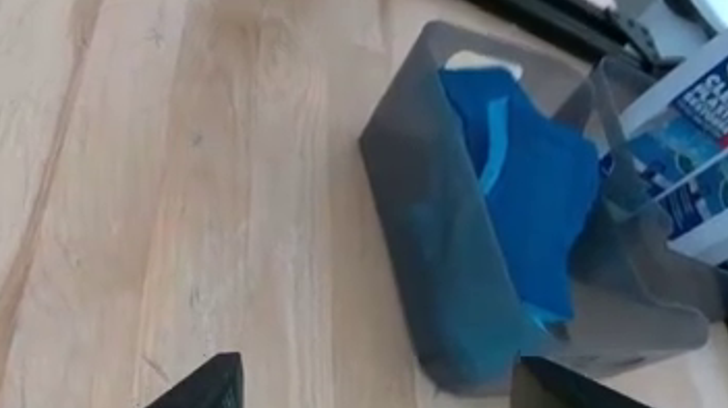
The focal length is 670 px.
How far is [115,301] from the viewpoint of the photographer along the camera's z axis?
273mm

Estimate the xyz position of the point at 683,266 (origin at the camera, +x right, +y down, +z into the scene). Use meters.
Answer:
(0.201, 0.040, 0.432)

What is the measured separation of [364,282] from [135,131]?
0.452 feet

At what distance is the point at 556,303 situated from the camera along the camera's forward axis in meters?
0.334

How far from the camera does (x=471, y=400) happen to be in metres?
0.344

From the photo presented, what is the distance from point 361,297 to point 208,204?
91 millimetres

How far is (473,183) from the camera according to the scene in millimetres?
318

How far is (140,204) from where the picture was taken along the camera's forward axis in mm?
306

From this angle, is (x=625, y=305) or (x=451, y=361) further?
(x=625, y=305)

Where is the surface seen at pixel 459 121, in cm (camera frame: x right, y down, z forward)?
(4.6, -3.9, 33.5)

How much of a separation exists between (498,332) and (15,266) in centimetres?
20.8

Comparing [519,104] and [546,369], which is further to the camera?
[519,104]

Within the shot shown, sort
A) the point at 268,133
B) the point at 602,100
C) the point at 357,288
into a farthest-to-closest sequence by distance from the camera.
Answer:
the point at 602,100 → the point at 268,133 → the point at 357,288

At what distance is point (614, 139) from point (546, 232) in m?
0.117

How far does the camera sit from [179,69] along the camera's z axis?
1.209 ft

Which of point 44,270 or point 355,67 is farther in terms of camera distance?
point 355,67

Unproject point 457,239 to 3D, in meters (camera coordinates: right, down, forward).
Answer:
(0.044, 0.017, 0.325)

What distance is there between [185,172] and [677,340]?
27.1cm

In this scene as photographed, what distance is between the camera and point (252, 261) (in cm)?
32.1

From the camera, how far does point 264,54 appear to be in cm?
41.2

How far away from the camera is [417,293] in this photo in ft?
1.139

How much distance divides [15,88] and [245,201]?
118 millimetres

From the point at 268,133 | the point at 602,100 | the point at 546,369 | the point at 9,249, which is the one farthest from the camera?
the point at 602,100
